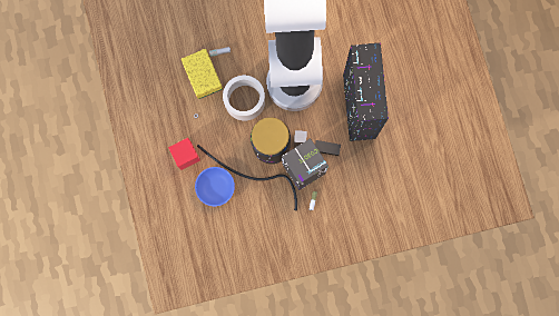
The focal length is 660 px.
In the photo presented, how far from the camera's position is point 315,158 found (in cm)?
143.3

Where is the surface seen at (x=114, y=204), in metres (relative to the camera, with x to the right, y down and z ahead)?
(-0.592, 0.165, 2.333)

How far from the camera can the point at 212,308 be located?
89.06 inches

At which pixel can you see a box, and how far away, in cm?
(365, 91), 136.6 cm

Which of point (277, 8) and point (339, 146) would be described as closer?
point (277, 8)

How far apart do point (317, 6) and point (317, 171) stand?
0.388 metres

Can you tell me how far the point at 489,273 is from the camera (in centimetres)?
226.7

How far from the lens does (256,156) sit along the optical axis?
1542 millimetres

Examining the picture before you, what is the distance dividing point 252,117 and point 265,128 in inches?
4.68

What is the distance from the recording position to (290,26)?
3.960 feet

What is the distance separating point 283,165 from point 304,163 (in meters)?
0.116

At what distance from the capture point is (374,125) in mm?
1407

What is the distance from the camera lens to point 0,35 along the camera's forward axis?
2452mm

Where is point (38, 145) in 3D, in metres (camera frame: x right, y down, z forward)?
(-0.879, -0.047, 2.376)

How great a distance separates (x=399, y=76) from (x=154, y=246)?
27.81 inches

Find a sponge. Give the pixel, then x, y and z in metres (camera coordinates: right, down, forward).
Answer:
(202, 73), at (-0.183, -0.198, 1.561)

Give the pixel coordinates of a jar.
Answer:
(271,140)

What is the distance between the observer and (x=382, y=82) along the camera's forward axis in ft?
4.490
